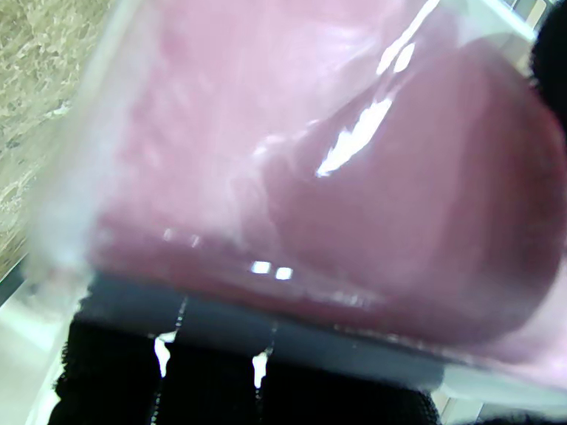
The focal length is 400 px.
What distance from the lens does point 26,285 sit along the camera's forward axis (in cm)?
52.1

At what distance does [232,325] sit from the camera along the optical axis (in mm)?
88

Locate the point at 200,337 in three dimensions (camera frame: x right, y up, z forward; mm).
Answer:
(-18, -28, 88)

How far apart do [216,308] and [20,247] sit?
42.5cm

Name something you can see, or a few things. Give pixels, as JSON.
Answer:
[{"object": "clear pink-filled glass bottle", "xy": [316, 172]}]

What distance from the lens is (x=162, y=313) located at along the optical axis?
0.087 metres

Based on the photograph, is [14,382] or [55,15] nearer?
[55,15]

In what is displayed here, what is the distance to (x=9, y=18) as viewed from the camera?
0.193 metres

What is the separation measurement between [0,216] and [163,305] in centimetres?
31.9

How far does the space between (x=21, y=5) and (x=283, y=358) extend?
20.5cm

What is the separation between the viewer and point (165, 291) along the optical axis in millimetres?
86

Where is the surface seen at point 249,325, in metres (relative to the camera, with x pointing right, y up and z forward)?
(-0.007, -0.025, 0.088)

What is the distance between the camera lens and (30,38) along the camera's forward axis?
0.705 ft

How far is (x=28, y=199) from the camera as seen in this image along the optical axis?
35.8 centimetres

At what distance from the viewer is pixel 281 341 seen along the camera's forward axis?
8.8 cm

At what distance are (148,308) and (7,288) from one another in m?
0.512
